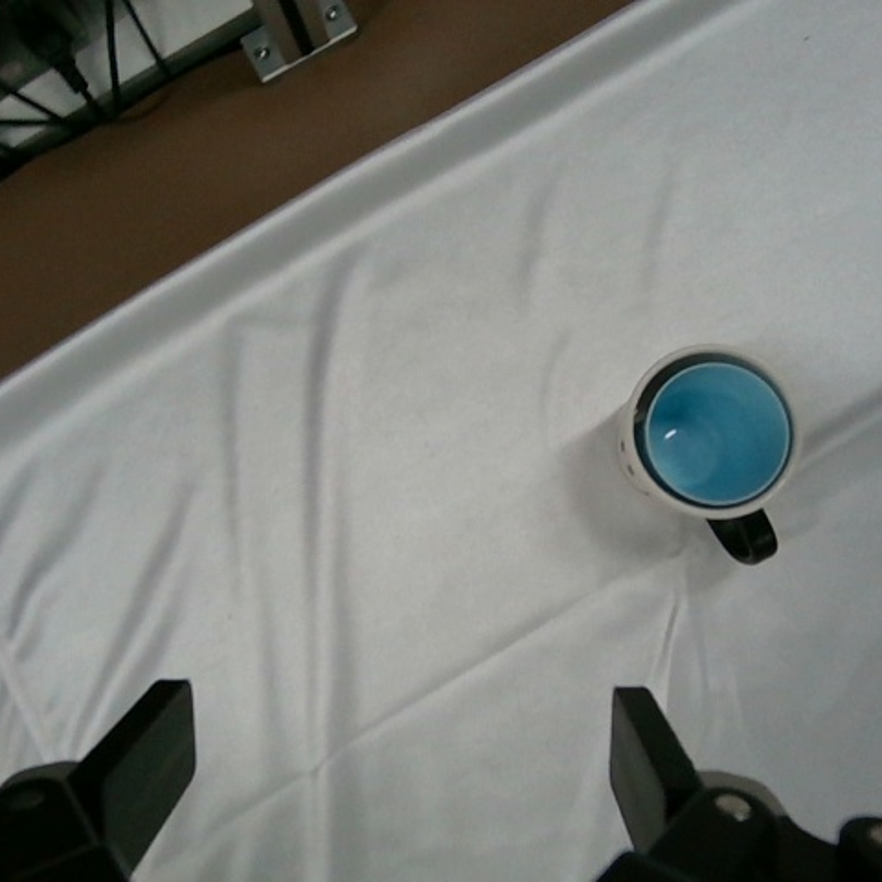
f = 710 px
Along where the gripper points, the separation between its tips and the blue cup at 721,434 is 28.9 centimetres.
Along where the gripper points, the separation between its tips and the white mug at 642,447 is 23.0 centimetres.
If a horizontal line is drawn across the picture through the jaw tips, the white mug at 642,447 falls above it.
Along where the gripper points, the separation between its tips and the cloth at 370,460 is 32.4 centimetres.
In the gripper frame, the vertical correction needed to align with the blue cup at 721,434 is 4.6 centimetres up.
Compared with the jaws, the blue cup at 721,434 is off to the right.
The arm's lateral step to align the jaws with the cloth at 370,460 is 4.3 centimetres left.
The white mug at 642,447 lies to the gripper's right.
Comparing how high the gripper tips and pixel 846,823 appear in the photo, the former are higher.
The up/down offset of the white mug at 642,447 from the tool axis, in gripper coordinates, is 4.3 centimetres up.
